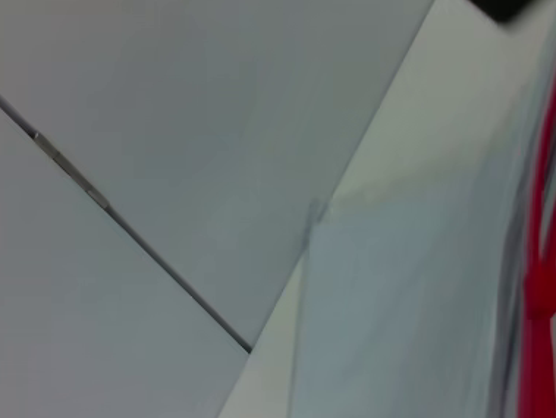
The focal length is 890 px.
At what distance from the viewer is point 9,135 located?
361 millimetres

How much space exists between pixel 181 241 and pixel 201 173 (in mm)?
36

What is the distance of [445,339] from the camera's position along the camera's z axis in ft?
1.336

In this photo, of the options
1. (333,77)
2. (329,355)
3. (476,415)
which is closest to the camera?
(476,415)

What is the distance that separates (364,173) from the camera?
516mm

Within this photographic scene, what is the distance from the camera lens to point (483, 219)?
1.454 feet

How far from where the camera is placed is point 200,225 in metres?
0.443

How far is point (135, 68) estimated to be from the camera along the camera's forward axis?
1.339ft

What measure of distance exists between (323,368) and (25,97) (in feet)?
0.625

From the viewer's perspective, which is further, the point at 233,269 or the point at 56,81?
the point at 233,269

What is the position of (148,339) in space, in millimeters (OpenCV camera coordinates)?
(-61, 62, 420)

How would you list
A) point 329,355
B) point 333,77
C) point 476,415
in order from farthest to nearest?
point 333,77 → point 329,355 → point 476,415

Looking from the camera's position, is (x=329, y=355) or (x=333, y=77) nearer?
(x=329, y=355)

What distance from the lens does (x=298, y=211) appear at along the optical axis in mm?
499

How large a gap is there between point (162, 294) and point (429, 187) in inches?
6.10

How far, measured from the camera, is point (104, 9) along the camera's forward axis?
0.394 meters

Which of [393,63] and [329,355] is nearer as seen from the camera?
[329,355]

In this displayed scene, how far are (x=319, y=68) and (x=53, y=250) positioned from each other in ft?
0.659

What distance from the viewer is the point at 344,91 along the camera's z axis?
20.68 inches

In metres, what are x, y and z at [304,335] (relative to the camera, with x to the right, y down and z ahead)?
(0.014, 0.065, 0.458)

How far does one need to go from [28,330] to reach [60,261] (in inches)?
1.28

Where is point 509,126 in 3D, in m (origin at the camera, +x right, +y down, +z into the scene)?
(0.120, -0.043, 0.475)
